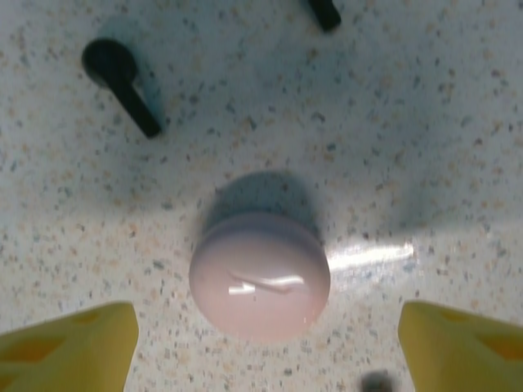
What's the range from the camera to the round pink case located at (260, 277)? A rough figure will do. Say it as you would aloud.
eleven centimetres
